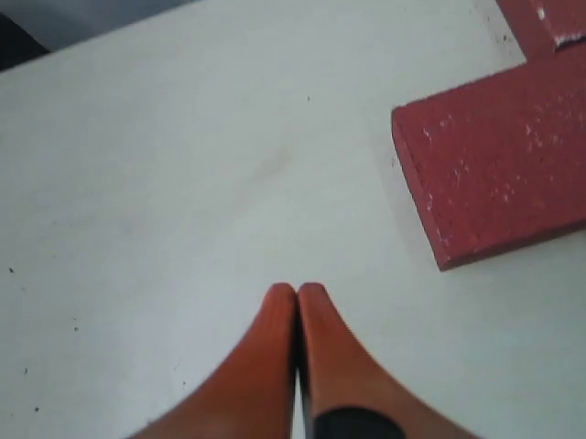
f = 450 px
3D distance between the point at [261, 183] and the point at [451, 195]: 6.5 in
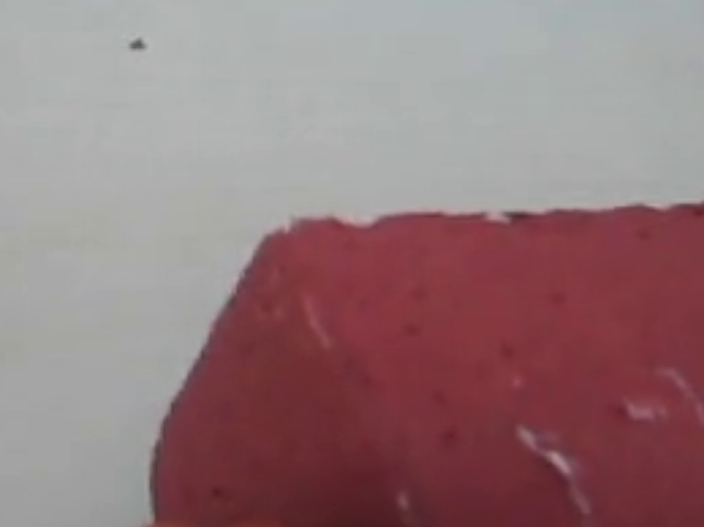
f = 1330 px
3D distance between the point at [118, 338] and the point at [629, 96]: 4.6 in
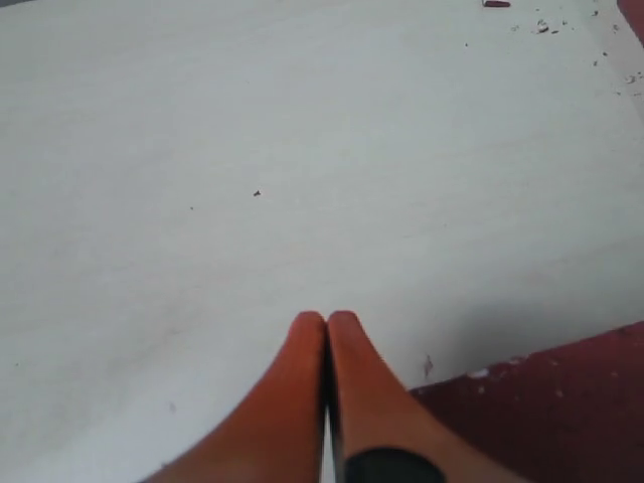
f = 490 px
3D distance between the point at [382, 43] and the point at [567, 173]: 4.2 in
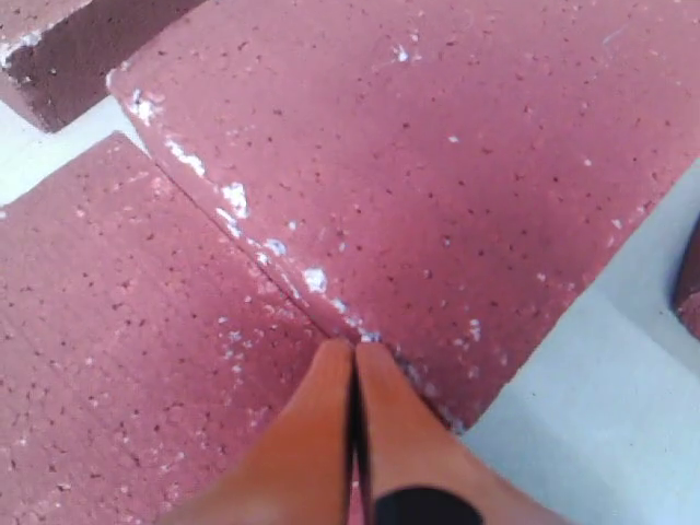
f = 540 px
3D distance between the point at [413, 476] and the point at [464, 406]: 2.0 in
